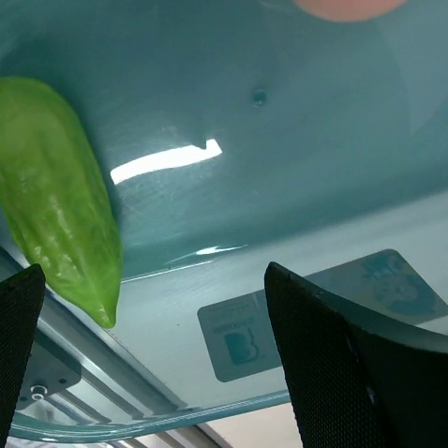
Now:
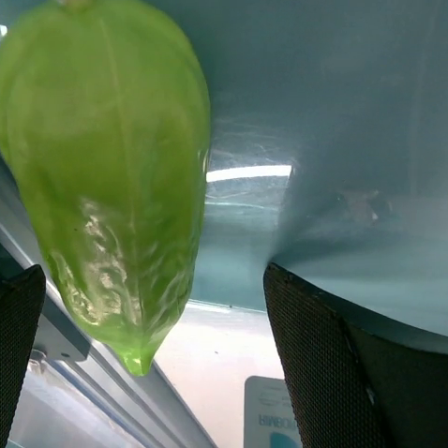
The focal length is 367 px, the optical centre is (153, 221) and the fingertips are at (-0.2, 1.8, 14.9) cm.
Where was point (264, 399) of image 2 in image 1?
[214, 318]
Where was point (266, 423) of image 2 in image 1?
[219, 331]
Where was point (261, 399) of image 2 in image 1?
[211, 319]
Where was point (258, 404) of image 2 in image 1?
[210, 322]
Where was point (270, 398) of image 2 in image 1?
[217, 315]
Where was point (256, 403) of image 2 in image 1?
[209, 323]
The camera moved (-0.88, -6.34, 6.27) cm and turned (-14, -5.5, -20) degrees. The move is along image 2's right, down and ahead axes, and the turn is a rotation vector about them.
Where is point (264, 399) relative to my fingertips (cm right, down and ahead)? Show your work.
Same point in image 1: (214, 318)
Lens distortion: small
With the camera's turn undone = (214, 318) rotated by (14, 5.5, 20) degrees = (226, 249)
Parallax in y = 249 − 399 = -150 px
Pixels from centre = 249 − 221 = 28 px
Depth = (focal length × move down − pixels from centre × move ahead) ÷ parallax = (367 × (-6.34) − 28 × 6.27) ÷ (-150) = (-2326.78 − 175.56) ÷ (-150) = -2502.34 ÷ (-150) = 16.7 cm
Right of the camera ≈ 5.2 cm
Down from the camera ≈ 8.3 cm
From the fingertips = (right, down, depth) − fingertips = (5.2, 8.3, 16.7) − (-0.2, 1.8, 14.9) = (5.4, 6.5, 1.8) cm
Between the fingers? no
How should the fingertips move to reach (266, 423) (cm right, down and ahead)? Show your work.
Same point in image 1: (219, 331)
Lens distortion: small
With the camera's turn undone = (219, 331) rotated by (14, 5.5, 20) degrees = (226, 262)
Parallax in y = 262 − 423 = -161 px
Pixels from centre = 262 − 221 = 41 px
Depth = (focal length × move down − pixels from centre × move ahead) ÷ parallax = (367 × (-6.34) − 41 × 6.27) ÷ (-161) = (-2326.78 − 257.07) ÷ (-161) = -2583.85 ÷ (-161) = 16.0 cm
Right of the camera ≈ 5.1 cm
Down from the camera ≈ 9.0 cm
From the fingertips = (right, down, depth) − fingertips = (5.1, 9.0, 16.0) − (-0.2, 1.8, 14.9) = (5.3, 7.2, 1.1) cm
Between the fingers? no
